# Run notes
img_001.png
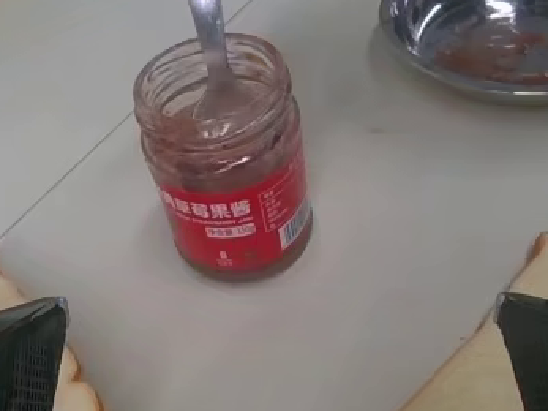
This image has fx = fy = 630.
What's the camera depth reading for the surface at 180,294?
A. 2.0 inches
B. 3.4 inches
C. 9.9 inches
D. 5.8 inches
C. 9.9 inches

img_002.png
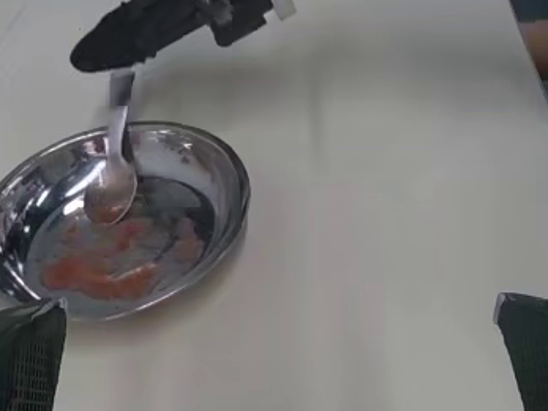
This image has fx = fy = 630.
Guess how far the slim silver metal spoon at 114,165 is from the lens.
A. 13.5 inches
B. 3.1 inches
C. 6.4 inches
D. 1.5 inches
A. 13.5 inches

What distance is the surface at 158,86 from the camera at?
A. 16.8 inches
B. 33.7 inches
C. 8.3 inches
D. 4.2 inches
A. 16.8 inches

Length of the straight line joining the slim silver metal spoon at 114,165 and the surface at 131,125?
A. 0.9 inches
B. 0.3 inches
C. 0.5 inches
A. 0.9 inches

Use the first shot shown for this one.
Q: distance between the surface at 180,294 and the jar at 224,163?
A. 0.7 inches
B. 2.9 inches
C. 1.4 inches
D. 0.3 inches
B. 2.9 inches

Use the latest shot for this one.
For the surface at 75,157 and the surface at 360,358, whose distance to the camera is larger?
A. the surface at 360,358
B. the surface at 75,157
B. the surface at 75,157

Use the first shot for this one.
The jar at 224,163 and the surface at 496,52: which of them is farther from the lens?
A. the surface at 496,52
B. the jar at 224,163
A. the surface at 496,52

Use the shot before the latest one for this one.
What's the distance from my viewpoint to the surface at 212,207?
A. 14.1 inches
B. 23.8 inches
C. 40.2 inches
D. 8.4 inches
D. 8.4 inches

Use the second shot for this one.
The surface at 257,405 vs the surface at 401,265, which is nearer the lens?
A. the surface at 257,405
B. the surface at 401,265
A. the surface at 257,405

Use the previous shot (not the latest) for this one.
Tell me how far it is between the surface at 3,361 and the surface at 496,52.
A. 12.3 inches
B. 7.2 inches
A. 12.3 inches

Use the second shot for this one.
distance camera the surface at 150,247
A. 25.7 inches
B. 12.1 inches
B. 12.1 inches

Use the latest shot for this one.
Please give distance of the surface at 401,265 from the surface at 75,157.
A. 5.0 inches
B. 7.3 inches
B. 7.3 inches

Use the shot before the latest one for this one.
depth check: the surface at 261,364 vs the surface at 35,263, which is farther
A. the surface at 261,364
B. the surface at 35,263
B. the surface at 35,263

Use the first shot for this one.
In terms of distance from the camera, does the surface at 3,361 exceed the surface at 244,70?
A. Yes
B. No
B. No

